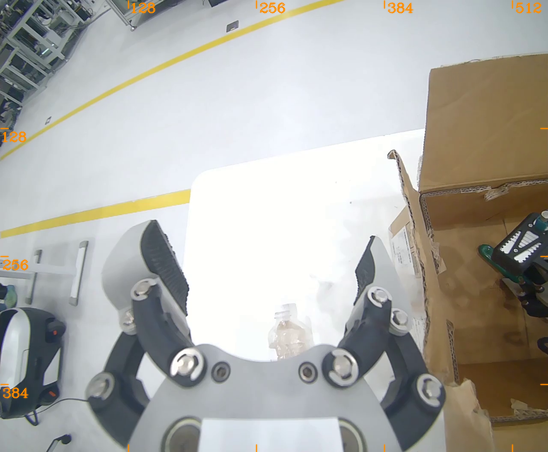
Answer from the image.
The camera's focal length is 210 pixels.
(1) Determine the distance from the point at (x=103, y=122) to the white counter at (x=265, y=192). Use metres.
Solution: Roughly 2.36 m in a straight line.
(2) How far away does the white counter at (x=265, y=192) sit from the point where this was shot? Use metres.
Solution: The depth is 0.47 m.
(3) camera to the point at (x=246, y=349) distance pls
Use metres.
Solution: Approximately 0.40 m.
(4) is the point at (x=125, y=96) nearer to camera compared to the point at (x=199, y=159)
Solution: no
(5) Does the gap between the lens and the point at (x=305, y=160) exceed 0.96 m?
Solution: no
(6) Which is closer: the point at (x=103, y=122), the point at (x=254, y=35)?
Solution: The point at (x=254, y=35).
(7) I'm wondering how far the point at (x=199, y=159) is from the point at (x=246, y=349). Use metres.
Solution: Roughly 1.31 m.
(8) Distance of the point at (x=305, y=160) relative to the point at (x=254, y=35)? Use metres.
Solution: That's roughly 1.79 m.
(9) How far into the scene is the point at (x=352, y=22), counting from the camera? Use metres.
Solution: The point at (x=352, y=22) sits about 1.31 m away.
